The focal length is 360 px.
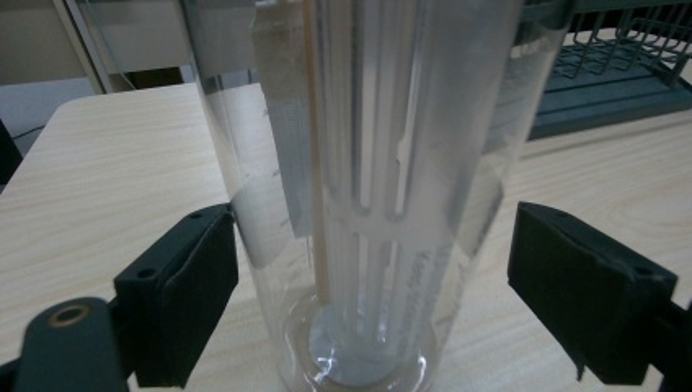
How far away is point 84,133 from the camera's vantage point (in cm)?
31.4

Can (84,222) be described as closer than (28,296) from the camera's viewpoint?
No

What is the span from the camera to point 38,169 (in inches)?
10.62

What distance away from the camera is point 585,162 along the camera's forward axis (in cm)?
27.1

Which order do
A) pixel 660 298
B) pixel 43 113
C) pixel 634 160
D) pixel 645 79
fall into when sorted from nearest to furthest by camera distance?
1. pixel 660 298
2. pixel 634 160
3. pixel 645 79
4. pixel 43 113

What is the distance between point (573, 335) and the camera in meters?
0.077

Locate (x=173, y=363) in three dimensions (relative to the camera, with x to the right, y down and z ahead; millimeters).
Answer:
(-33, 32, 68)

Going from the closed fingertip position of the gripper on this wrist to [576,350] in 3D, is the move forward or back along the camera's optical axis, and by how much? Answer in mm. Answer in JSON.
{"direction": "back", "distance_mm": 37}

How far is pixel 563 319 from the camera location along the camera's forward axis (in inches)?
3.14

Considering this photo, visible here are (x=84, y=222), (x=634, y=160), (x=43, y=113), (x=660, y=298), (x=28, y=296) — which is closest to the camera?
(x=660, y=298)

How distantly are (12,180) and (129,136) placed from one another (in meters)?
0.085

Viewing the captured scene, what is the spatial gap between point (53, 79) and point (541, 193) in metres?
1.691

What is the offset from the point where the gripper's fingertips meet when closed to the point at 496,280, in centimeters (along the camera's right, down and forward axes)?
(6.9, 3.6, 7.0)

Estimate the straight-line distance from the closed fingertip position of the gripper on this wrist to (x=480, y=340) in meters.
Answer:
0.088

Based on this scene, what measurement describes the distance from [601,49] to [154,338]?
45.8cm

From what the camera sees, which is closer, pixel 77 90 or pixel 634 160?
pixel 634 160

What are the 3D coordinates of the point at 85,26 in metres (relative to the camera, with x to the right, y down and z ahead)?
(-0.926, -0.602, 1.248)

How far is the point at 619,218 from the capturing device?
222 millimetres

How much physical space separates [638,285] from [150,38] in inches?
64.56

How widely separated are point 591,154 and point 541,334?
0.188m

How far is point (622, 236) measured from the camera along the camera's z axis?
20.9 centimetres

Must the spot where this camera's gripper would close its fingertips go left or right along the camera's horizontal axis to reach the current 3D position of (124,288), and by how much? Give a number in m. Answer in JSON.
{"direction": "left", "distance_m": 0.049}

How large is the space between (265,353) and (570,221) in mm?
131

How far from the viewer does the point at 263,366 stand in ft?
0.497

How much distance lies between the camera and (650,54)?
351 millimetres

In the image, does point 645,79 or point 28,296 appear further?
point 645,79

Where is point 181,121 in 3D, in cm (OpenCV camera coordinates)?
(-15.2, -6.9, 32.7)
